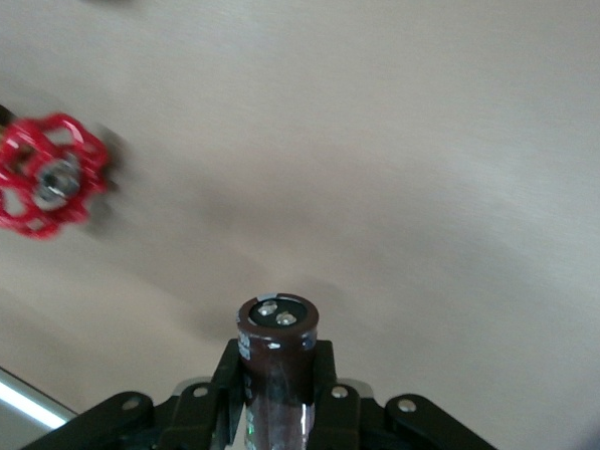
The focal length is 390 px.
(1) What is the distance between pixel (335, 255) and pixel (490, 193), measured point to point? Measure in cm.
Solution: 8.1 centimetres
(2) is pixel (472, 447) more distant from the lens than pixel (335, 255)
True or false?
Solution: false
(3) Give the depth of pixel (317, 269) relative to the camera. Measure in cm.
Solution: 19.8 centimetres
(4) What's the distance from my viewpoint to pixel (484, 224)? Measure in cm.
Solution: 19.1 centimetres
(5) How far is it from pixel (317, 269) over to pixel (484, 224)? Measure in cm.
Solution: 8.6 centimetres
